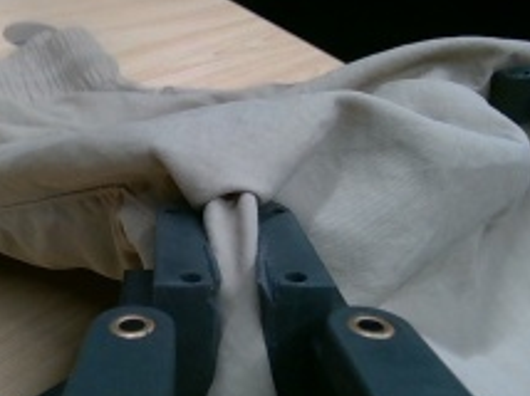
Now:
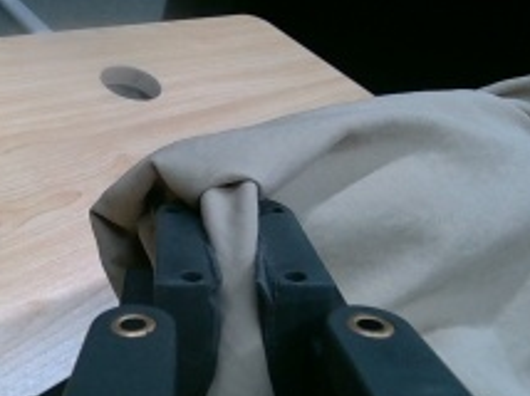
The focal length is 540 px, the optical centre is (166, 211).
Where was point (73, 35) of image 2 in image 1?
out of view
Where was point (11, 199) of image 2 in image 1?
out of view
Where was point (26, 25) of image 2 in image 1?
out of view
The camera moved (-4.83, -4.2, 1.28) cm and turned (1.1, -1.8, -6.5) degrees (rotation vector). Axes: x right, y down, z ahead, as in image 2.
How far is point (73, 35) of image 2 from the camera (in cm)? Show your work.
In image 1: out of view, so can't triangulate
Depth by eye ≈ 46.2 cm
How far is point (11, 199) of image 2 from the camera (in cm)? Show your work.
In image 1: out of view, so can't triangulate
Depth by eye ≈ 30.2 cm
